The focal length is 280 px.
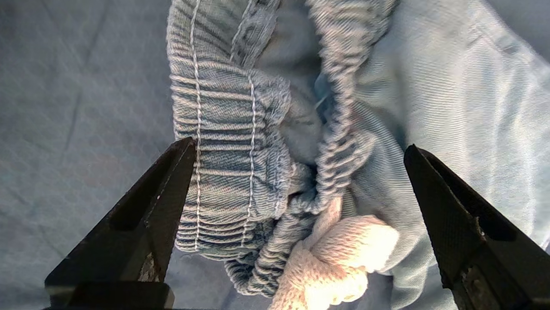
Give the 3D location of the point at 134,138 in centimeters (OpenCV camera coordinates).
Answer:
(-7.9, -1.0, 15.4)

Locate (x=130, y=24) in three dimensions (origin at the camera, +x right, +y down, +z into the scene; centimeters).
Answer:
(-7.2, -6.5, 13.6)

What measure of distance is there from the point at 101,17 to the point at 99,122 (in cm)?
5.3

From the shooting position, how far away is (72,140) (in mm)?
149

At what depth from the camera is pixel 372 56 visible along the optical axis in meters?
0.15

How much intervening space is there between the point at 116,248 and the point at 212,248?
82 mm

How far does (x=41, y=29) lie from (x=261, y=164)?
0.398 feet

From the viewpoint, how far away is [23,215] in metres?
0.16

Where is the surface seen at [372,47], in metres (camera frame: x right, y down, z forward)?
(0.052, -0.059, 0.149)

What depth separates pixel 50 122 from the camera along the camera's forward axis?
143 mm

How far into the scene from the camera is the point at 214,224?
13.8 centimetres

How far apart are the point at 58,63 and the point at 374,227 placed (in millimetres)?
178

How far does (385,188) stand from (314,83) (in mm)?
69

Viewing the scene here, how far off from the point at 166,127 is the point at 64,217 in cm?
8.3

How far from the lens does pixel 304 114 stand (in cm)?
14.1

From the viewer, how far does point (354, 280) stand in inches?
5.41

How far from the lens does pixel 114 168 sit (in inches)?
6.23

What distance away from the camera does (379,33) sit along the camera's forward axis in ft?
0.48
